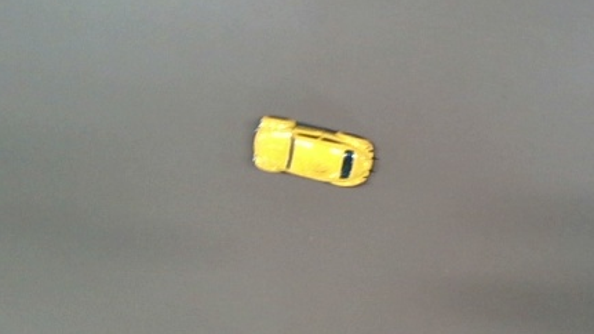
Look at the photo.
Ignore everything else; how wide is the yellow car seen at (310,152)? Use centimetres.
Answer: About 4.4cm across.
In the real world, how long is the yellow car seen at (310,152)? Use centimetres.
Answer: Looks like 10.5cm.
